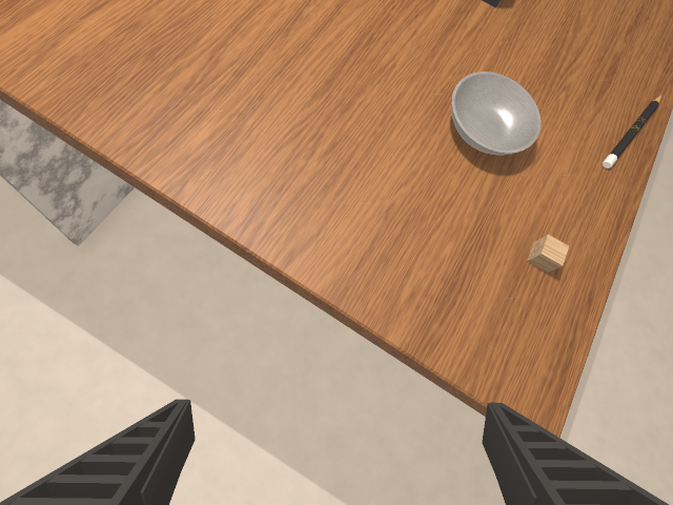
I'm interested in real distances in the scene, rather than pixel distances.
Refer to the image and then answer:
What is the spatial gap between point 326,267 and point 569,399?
0.774 feet

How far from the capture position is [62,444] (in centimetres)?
93.1

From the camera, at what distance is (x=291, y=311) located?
111.6 cm

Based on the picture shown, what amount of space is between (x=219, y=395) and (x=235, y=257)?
341 mm

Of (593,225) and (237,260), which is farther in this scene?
(237,260)

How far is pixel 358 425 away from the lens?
1056 mm

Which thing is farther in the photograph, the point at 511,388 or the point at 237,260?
the point at 237,260

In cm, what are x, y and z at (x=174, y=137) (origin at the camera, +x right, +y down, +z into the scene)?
(-14.3, -10.1, 38.3)

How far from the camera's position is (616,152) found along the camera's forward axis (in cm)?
46.5

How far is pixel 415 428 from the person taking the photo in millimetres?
1079

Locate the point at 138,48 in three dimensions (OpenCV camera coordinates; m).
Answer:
(-0.184, -0.189, 0.406)

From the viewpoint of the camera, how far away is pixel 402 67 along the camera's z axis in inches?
18.06

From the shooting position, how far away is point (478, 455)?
1.087 m

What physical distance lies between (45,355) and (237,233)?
0.873m

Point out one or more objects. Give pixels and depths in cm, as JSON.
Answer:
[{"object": "cube", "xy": [548, 254], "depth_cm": 39.1}, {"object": "pencil", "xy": [631, 134], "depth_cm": 47.8}, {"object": "bowl", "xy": [494, 114], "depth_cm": 45.7}]

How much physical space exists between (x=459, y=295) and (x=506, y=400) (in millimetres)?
94

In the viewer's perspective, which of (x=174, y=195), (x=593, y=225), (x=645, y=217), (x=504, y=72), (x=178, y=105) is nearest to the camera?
(x=174, y=195)

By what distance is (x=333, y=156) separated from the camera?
1.338 feet
